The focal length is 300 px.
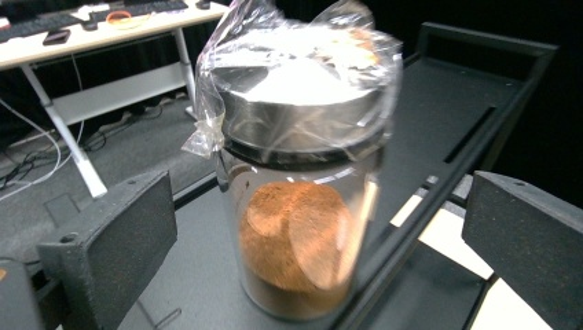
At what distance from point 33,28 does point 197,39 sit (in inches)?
36.73

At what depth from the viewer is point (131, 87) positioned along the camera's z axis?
5.693 ft

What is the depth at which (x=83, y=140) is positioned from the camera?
71.72 inches

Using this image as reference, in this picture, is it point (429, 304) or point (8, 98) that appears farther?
point (8, 98)

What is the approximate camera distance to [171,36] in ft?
6.02

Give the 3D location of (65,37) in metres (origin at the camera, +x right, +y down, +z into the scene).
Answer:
(-0.944, -0.532, 1.234)

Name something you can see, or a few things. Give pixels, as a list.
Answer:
- brown-powder jar (299, 233)

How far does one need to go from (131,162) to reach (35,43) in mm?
702

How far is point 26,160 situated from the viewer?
1751 millimetres

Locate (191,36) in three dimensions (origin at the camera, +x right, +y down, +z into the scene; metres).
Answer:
(-0.677, -0.874, 2.013)

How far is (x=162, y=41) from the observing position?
71.53 inches

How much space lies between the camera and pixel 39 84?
1457 millimetres

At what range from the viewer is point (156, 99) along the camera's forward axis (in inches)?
83.80

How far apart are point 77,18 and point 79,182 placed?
82.7 cm

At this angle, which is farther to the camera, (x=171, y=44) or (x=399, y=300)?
(x=171, y=44)

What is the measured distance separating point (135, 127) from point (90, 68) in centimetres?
45.4

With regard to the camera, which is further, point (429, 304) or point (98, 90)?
point (98, 90)

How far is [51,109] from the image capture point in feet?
4.92
